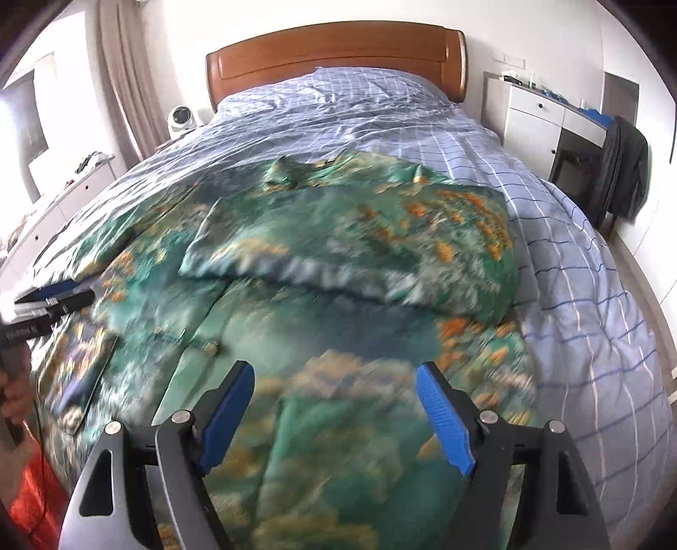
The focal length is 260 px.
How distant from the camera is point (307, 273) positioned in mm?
225

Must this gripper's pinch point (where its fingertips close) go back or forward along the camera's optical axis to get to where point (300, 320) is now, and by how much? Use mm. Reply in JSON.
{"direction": "forward", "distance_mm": 72}

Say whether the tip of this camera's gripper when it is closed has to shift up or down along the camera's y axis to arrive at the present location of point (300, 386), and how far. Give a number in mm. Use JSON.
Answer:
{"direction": "down", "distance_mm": 25}

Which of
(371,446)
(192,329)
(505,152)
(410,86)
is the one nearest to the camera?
(371,446)

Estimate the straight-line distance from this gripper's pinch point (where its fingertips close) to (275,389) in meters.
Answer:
0.06

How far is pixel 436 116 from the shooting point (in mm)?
847

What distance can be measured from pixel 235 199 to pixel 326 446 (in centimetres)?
31.5

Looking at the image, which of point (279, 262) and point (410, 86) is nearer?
point (279, 262)

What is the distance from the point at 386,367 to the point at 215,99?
7.247 ft

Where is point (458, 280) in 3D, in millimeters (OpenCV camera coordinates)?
(107, -10, 205)

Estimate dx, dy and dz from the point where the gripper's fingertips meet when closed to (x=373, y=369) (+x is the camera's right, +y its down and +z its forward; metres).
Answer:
(0.025, 0.016, 0.037)

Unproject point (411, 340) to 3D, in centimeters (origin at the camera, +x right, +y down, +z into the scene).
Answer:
(5.8, 3.7, 18.5)

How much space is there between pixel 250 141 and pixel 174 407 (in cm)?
80.0

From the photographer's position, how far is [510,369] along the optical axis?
15.5 cm

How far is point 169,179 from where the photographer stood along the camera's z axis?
0.55 meters

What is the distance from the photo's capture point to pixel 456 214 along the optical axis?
0.827 ft

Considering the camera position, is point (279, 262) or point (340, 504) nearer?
point (340, 504)

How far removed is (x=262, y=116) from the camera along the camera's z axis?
3.373 ft

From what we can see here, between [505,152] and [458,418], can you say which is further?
[505,152]

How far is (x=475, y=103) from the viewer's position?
4.358 ft

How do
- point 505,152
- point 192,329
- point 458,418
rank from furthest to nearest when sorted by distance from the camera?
point 505,152
point 192,329
point 458,418

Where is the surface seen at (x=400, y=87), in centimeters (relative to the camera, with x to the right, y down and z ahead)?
(35.6, -109.8, 104.0)

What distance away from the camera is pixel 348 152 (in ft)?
1.37

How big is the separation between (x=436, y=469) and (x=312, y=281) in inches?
6.86

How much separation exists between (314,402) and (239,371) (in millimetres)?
66

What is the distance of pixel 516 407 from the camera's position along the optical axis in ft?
0.43

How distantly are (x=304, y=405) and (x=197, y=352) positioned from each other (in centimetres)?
10.4
